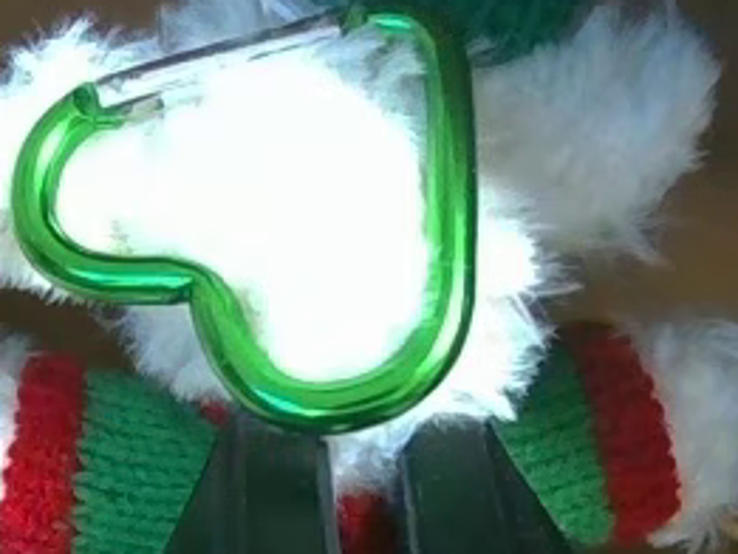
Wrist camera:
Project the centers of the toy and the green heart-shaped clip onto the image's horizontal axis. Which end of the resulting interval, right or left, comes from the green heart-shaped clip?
right
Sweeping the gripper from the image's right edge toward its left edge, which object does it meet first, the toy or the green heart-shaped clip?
the green heart-shaped clip
